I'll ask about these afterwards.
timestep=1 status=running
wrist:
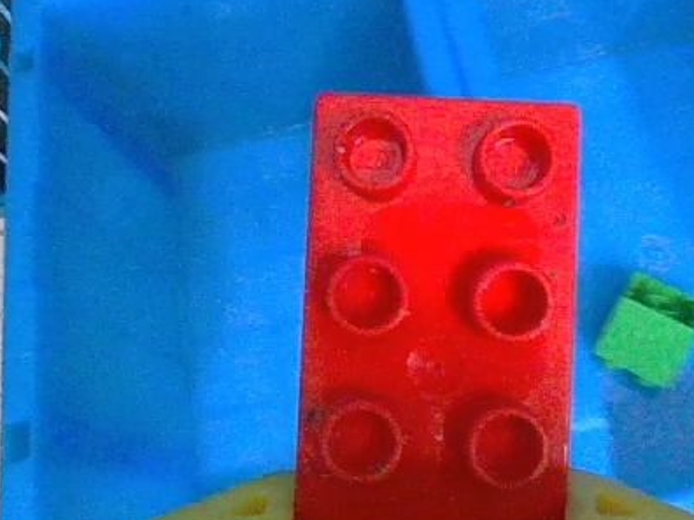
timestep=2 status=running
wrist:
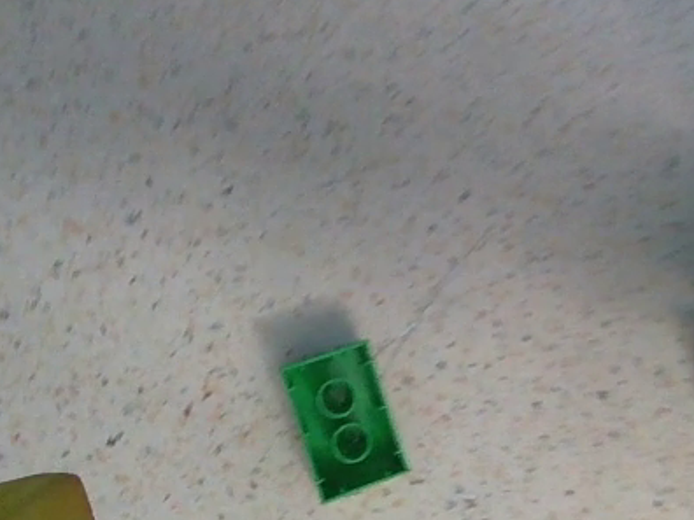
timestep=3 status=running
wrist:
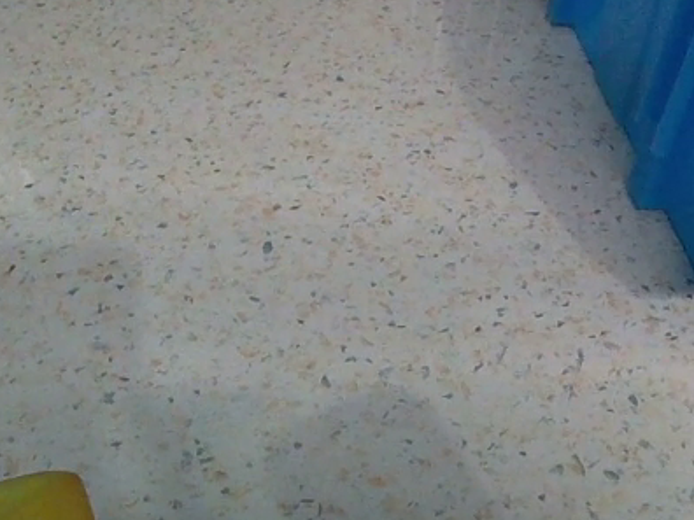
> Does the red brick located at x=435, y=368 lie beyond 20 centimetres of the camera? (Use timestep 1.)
No.
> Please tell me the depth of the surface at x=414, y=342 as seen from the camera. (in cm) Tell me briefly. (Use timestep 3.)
The camera is 20.8 centimetres from the surface at x=414, y=342.
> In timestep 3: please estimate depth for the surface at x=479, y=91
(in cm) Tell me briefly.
29.9 centimetres from the camera.
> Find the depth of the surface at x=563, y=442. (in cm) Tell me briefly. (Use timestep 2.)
Approximately 25.9 centimetres.
